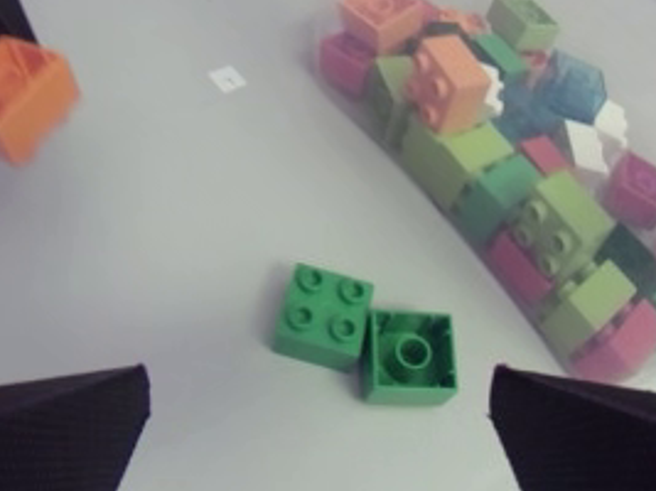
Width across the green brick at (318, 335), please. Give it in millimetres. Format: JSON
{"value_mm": 30}

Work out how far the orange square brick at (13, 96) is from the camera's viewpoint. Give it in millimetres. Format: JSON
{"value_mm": 143}

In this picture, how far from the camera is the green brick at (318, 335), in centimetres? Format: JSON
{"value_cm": 20.2}

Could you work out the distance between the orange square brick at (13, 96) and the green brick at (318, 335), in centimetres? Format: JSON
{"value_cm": 13.2}

